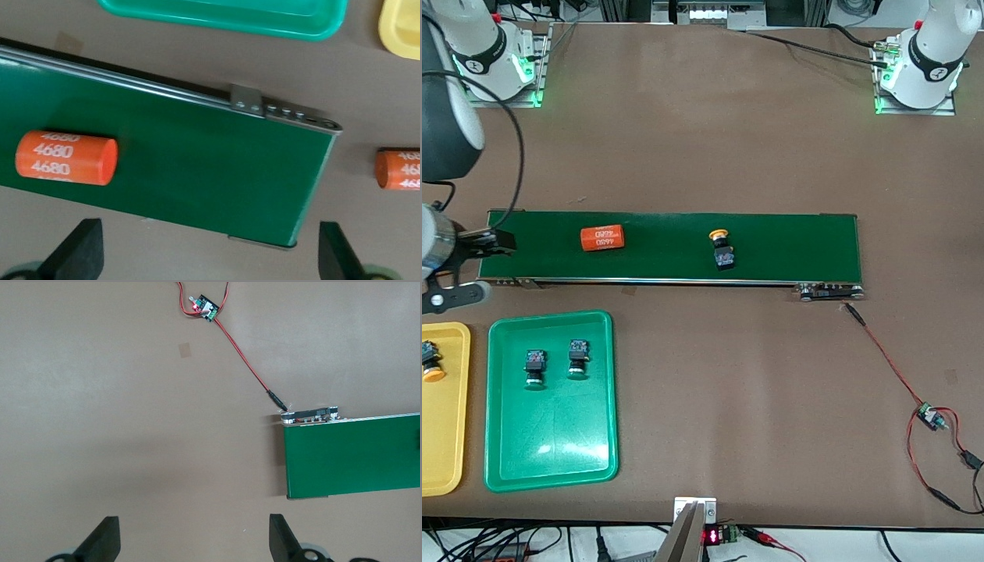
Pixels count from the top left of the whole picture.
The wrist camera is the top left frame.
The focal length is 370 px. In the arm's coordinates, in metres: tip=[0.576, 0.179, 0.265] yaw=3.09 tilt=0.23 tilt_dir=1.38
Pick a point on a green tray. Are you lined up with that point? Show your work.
Green tray: at (217, 10)
Where the gripper would land: (233, 69)
Error right in the image ≈ -0.015 m
Error up in the image ≈ 0.066 m
Image right, in the arm's axes = (cos(yaw), sin(yaw)) = (cos(3.09), sin(3.09)) = (-0.999, 0.052)
Image up, in the arm's axes = (-sin(yaw), cos(yaw)) = (-0.052, -0.999)
Move = error right × image right + error up × image up = -0.015 × (-0.999, 0.052) + 0.066 × (-0.052, -0.999) = (0.012, -0.067) m
Goal = tip + move = (0.576, 0.179) + (0.012, -0.067) = (0.588, 0.112) m
Distance to move = √(0.012² + (-0.067)²) = 0.068 m
Lined up (within 0.02 m)? 0.068 ≥ 0.02, so no
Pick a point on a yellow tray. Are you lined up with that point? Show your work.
Yellow tray: at (418, 33)
Where the gripper would land: (233, 69)
Error right in the image ≈ 0.198 m
Error up in the image ≈ 0.039 m
Image right, in the arm's axes = (cos(yaw), sin(yaw)) = (cos(3.09), sin(3.09)) = (-0.999, 0.052)
Image up, in the arm's axes = (-sin(yaw), cos(yaw)) = (-0.052, -0.999)
Move = error right × image right + error up × image up = 0.198 × (-0.999, 0.052) + 0.039 × (-0.052, -0.999) = (-0.200, -0.029) m
Goal = tip + move = (0.576, 0.179) + (-0.200, -0.029) = (0.376, 0.150) m
Distance to move = √((-0.200)² + (-0.029)²) = 0.202 m
Lined up (within 0.02 m)? 0.202 ≥ 0.02, so no
